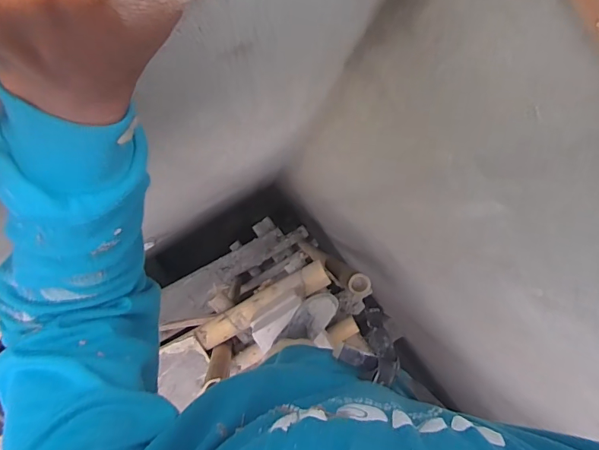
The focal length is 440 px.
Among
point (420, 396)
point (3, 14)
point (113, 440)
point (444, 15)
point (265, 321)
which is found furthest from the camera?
point (265, 321)

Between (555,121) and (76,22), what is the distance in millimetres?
391

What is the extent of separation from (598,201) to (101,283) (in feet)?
1.422

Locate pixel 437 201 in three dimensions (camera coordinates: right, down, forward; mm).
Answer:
(247, -43, 790)

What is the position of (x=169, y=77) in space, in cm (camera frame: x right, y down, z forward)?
(-10.7, -12.2, 36.3)

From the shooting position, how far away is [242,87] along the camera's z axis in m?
0.489

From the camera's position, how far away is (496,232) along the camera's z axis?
26.21 inches

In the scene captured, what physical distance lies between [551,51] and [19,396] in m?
0.446

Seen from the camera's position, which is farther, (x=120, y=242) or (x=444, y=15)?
(x=444, y=15)

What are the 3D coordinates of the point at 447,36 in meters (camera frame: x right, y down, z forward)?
(0.150, -0.191, 0.448)

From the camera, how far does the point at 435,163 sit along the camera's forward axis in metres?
0.679

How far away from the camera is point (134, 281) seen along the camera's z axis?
326 mm

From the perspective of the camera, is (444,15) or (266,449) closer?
(266,449)

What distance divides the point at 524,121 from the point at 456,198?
28.0 centimetres

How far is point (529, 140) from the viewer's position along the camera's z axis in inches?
17.42

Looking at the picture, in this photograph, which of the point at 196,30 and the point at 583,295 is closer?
the point at 196,30

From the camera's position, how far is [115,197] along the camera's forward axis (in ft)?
0.759

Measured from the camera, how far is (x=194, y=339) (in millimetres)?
1524

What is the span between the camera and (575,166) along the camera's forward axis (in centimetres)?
40.6

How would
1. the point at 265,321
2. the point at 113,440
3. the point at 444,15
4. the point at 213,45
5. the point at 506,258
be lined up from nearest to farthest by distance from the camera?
the point at 113,440 → the point at 213,45 → the point at 444,15 → the point at 506,258 → the point at 265,321

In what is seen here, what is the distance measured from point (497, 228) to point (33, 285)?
595mm

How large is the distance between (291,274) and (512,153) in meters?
1.183

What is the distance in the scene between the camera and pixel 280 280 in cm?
160.5
